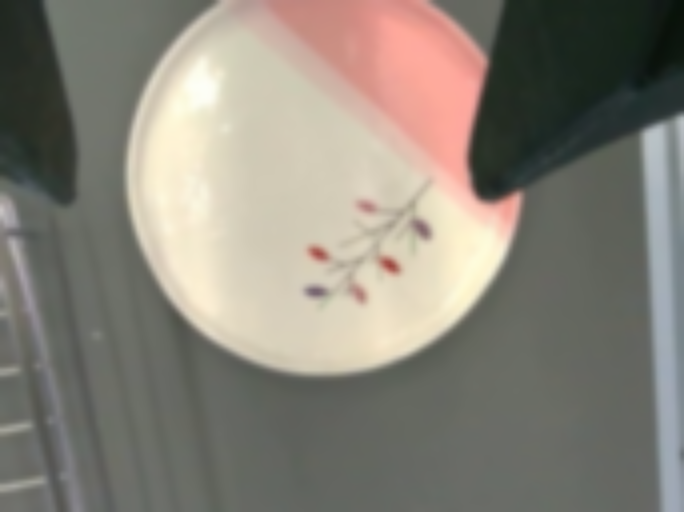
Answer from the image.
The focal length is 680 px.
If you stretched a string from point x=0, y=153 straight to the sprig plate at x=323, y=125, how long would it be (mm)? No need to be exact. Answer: 267 mm.
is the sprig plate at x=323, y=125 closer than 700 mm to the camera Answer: Yep.
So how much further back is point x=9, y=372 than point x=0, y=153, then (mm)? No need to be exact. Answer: 245 mm.
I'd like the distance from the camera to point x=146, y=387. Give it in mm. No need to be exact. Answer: 364 mm.
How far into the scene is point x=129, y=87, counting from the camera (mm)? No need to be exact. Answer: 351 mm.
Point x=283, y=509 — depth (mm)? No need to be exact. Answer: 381 mm.
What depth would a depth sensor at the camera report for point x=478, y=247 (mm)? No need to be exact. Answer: 380 mm.
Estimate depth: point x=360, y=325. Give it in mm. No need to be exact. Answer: 374 mm.
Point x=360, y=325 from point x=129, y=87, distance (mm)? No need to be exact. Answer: 177 mm.
